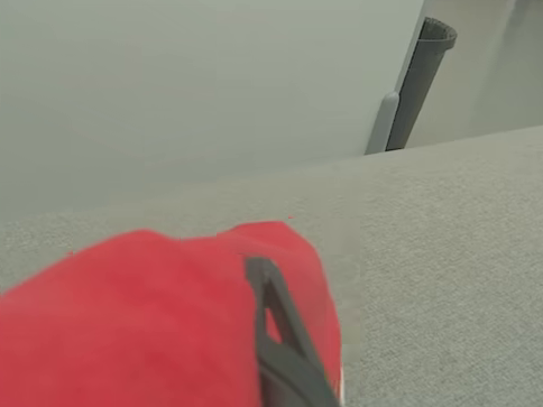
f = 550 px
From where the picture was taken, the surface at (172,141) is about 84.1 cm away.
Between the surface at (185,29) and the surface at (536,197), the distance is 48.1 cm.
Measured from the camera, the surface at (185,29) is 74.9 cm away.
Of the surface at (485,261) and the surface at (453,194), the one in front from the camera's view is the surface at (485,261).
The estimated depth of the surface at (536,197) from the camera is 52.4 cm.
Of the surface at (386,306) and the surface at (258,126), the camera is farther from the surface at (258,126).
